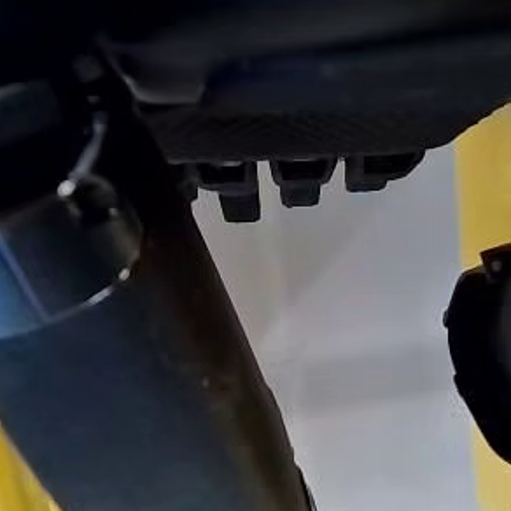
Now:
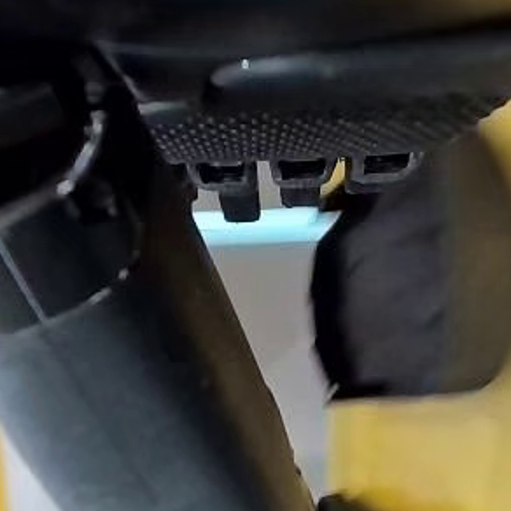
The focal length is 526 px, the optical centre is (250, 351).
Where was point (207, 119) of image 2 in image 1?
on the gripper
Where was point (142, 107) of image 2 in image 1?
on the gripper
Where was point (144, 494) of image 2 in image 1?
on the gripper
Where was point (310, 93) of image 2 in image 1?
on the gripper
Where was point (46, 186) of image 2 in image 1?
on the gripper
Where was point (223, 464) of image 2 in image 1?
on the gripper
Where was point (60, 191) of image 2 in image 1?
on the gripper
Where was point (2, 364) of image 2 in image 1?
on the gripper
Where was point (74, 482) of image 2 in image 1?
on the gripper
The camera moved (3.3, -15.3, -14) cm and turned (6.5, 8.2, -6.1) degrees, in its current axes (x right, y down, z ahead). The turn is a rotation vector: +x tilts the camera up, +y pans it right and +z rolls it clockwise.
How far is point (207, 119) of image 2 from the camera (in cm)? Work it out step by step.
In image 1: it moves with the camera, so can't triangulate
Estimated depth ≈ 6.1 cm
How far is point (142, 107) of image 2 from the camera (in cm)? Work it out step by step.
In image 1: it moves with the camera, so can't triangulate
Estimated depth ≈ 5.8 cm
